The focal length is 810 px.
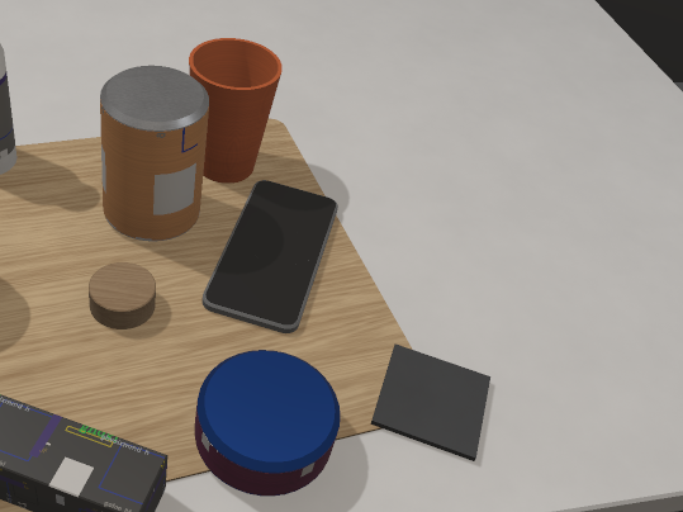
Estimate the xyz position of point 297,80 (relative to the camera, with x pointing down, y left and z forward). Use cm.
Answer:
(-17.0, 4.3, 78.5)

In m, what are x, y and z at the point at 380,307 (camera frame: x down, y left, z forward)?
(0.037, -0.028, 0.594)

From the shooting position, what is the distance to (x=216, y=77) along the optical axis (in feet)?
2.111

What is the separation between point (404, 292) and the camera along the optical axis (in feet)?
2.007

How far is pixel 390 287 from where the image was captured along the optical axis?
24.12 inches

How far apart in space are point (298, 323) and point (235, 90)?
174 millimetres

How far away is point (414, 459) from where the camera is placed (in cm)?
51.2

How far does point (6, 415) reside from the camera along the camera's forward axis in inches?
16.96

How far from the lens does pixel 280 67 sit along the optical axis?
61.2cm

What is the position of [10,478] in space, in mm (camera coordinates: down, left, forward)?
(117, 174, 414)

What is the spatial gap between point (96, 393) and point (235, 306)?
112 millimetres

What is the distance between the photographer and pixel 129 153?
1.754 feet

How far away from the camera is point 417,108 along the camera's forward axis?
78.8 centimetres

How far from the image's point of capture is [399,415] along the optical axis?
1.723 feet
